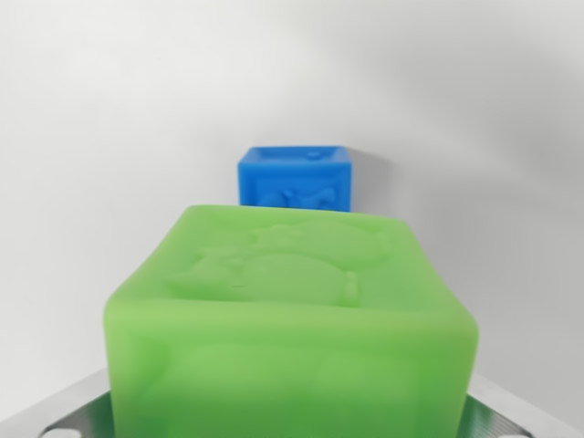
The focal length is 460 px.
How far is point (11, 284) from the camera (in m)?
0.290
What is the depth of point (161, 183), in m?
0.273
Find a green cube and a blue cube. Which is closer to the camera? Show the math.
Green cube: at (270, 323), depth ≈ 7.0 cm
Blue cube: at (293, 177), depth ≈ 22.3 cm
Compare the depths: 7.0 < 22.3
Closer: green cube
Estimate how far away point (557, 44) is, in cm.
25.0
